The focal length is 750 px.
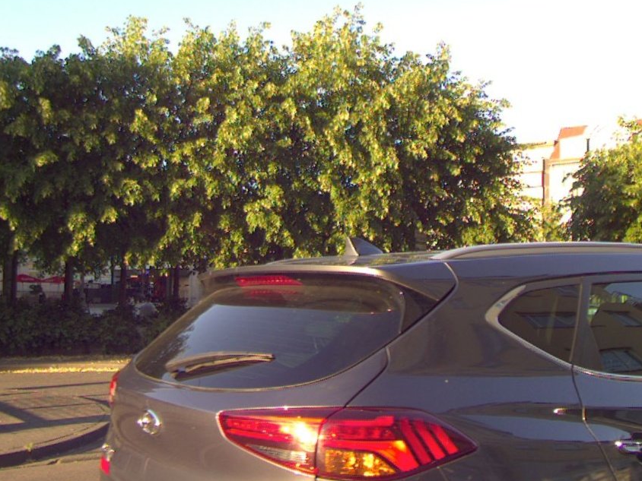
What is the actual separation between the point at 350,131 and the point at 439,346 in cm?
1610

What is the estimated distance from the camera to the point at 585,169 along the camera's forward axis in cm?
2482

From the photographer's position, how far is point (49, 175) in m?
15.7

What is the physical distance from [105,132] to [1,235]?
3.05 meters

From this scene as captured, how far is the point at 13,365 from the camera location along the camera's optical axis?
14.5m

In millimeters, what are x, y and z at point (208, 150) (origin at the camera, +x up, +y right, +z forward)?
(1954, -2586, 16973)

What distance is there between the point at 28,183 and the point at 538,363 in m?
15.0

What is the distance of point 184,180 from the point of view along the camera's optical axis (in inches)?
650

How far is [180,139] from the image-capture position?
16755 mm

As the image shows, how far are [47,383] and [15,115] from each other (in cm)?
613

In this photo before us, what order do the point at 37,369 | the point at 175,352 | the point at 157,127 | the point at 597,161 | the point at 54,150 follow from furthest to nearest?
the point at 597,161, the point at 157,127, the point at 54,150, the point at 37,369, the point at 175,352

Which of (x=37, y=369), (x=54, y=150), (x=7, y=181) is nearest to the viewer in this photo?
(x=37, y=369)

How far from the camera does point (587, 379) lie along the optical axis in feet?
7.53

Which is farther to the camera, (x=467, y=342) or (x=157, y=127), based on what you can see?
(x=157, y=127)

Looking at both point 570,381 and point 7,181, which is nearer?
point 570,381

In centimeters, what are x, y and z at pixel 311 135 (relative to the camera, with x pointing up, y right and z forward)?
(236, -26, 1785)

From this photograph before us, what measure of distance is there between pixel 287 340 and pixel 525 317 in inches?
33.1

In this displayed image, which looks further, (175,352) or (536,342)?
(536,342)

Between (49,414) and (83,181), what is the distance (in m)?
8.25

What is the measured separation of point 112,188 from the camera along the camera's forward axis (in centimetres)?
1586

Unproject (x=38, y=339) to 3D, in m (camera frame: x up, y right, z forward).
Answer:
(-2.14, -6.39, 16.29)

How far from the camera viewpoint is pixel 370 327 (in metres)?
1.96

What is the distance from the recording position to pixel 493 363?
6.79 ft
